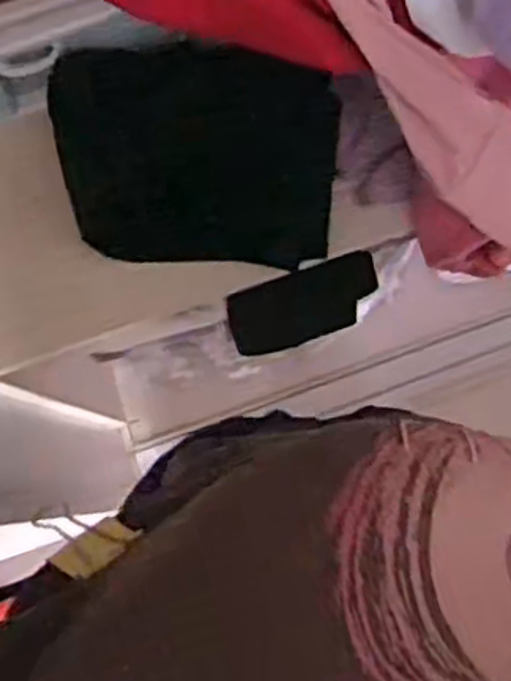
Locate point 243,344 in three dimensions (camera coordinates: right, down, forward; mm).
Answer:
(-12, 4, 954)

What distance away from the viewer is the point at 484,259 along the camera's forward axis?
0.766 m

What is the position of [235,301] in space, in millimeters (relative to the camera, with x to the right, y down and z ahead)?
(-19, -39, 924)

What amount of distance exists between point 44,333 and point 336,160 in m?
0.298

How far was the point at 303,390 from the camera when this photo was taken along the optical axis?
4.313ft

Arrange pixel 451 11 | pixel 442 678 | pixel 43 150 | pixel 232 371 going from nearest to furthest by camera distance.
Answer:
pixel 442 678
pixel 451 11
pixel 43 150
pixel 232 371

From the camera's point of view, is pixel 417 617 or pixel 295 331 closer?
pixel 417 617

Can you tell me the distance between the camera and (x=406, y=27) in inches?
24.61

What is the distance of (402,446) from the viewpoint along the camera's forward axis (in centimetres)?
28.7

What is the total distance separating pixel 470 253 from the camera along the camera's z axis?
29.53 inches

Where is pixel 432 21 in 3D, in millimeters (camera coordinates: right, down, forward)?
(121, -217, 614)

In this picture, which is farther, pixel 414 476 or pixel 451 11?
pixel 451 11

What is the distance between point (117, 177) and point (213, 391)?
2.011 feet

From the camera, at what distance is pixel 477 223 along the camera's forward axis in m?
0.705

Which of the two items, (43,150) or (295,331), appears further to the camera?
(295,331)

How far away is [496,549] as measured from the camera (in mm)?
268

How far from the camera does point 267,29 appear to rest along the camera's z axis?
0.620 metres

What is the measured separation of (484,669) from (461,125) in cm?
50.3

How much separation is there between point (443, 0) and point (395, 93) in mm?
77

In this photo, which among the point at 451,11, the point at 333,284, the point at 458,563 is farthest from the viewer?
the point at 333,284

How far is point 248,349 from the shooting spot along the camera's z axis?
95.4 cm

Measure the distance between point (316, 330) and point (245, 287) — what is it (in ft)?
0.375

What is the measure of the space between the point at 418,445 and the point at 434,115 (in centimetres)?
43.3
